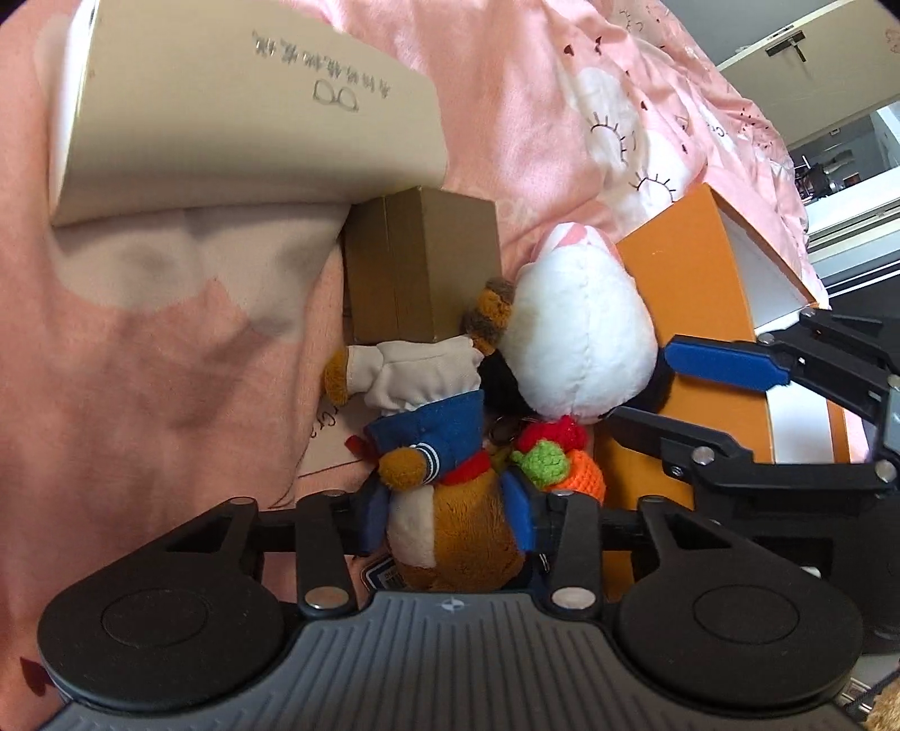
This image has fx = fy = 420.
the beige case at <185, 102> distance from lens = 6.2 cm
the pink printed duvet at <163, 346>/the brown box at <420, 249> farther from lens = The brown box
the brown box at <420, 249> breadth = 6.7 cm
